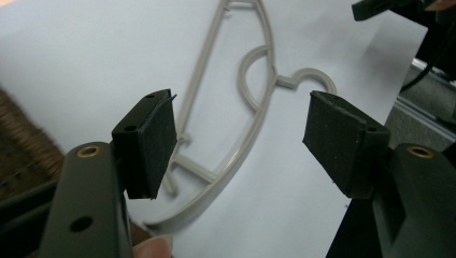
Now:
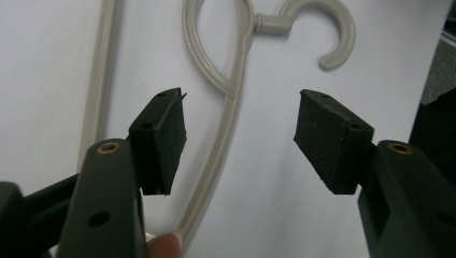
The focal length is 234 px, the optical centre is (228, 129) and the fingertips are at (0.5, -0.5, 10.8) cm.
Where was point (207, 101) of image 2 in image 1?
[244, 116]
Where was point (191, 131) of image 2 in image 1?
[228, 136]
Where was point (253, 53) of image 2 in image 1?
[274, 96]
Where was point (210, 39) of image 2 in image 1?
[251, 83]
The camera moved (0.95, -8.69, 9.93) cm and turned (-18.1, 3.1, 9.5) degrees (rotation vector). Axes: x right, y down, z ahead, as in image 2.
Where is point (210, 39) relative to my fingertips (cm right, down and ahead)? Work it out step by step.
Match in image 1: (251, 83)
Lens distortion: small
Without the rotation = (251, 83) rotated by (18.1, -3.1, -9.5) degrees = (225, -4)
Shift in y = -4 − 39 = -43 px
Pixels from centre = -4 − 129 = -133 px
Depth = (focal length × move down − pixels from centre × move ahead) / shift = (234 × (-8.69) − (-133) × 9.93) / (-43) = (-2033.46 − (-1320.69)) / (-43) = -712.77 / (-43) = 16.6 cm
Right of the camera = (x − centre x) × depth / focal length = (210 − 228) × 16.6 / 234 = -1.3 cm
Down from the camera = (y − centre y) × depth / focal length = (39 − 129) × 16.6 / 234 = -6.4 cm
Offset = (right, down, depth) − fingertips = (-1.3, -6.4, 16.6) − (0.5, -0.5, 10.8) = (-1.8, -5.9, 5.8) cm
Between the fingers? no
